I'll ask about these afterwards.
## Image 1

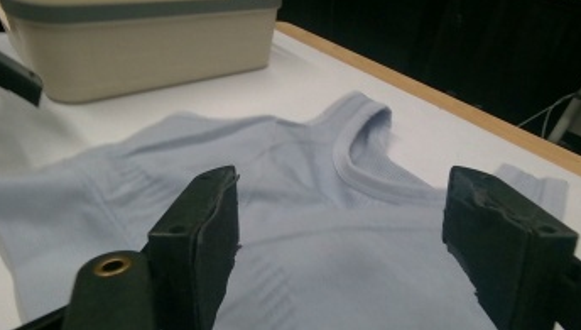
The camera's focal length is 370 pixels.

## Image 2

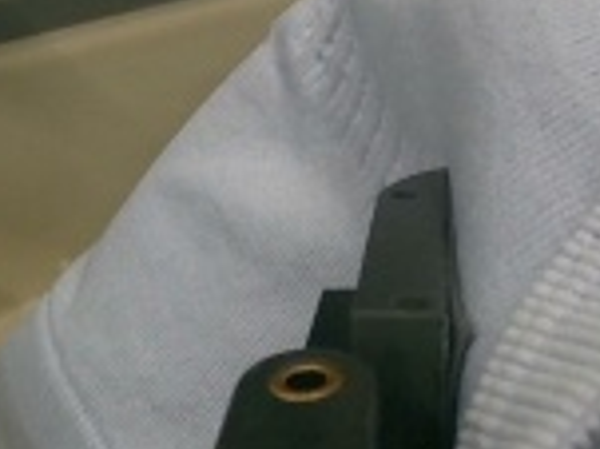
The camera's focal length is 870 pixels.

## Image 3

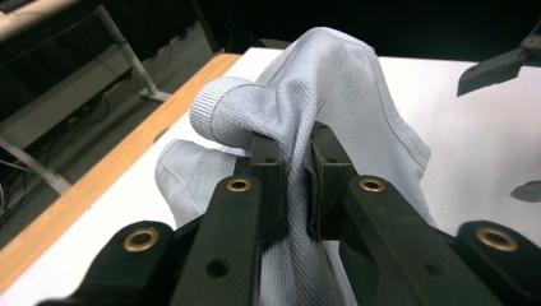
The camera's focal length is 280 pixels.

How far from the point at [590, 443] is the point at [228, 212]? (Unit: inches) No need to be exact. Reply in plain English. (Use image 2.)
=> The straight-line distance between the point at [228, 212] and the point at [590, 443] is 3 inches.
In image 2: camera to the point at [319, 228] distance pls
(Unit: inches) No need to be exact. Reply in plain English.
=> The point at [319, 228] has a depth from the camera of 5 inches.
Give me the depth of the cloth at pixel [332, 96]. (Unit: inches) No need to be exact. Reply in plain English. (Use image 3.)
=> The distance between the camera and the cloth at pixel [332, 96] comes out to 5 inches.
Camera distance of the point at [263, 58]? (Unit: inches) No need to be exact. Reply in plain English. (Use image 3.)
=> The camera depth at the point at [263, 58] is 20 inches.
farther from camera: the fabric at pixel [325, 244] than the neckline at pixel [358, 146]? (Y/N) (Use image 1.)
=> N
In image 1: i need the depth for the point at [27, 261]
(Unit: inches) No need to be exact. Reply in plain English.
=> Measured from the camera, the point at [27, 261] is 8 inches away.
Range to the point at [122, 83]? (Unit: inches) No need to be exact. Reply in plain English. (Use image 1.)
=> The distance between the camera and the point at [122, 83] comes out to 14 inches.
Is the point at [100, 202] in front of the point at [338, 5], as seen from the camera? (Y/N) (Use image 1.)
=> Y
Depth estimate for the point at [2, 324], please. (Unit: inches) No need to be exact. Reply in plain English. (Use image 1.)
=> The camera is separated from the point at [2, 324] by 7 inches.
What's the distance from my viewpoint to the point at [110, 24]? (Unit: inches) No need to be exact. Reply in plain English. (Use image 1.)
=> As far as I can tell, the point at [110, 24] is 13 inches from the camera.
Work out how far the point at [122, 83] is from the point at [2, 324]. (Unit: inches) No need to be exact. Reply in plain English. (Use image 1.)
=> The estimated distance from the point at [2, 324] to the point at [122, 83] is 9 inches.
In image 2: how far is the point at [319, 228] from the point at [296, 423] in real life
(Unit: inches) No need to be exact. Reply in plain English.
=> The estimated distance from the point at [319, 228] to the point at [296, 423] is 2 inches.
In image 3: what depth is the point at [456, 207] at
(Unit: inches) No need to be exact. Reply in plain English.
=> The depth of the point at [456, 207] is 10 inches.
